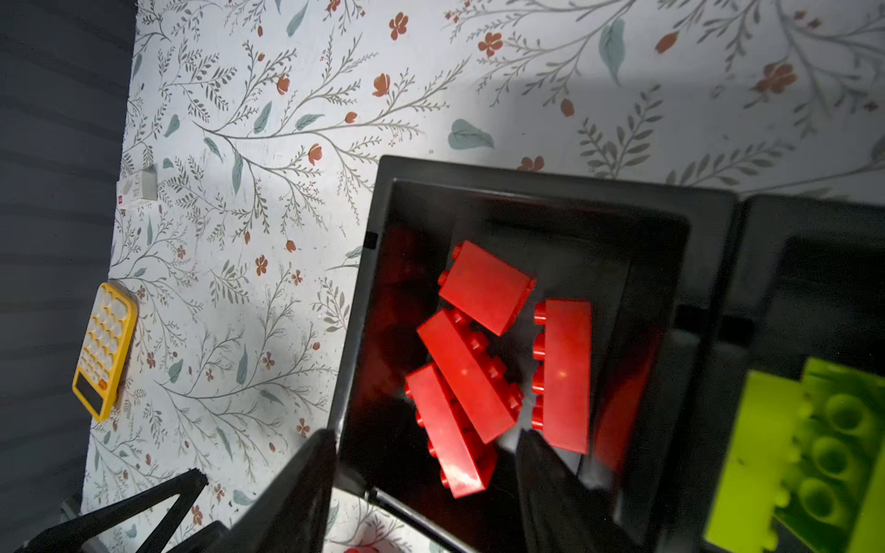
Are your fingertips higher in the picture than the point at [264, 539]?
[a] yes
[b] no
a
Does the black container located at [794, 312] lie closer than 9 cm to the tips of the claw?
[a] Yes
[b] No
b
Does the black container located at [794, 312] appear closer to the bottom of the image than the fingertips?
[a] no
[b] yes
a
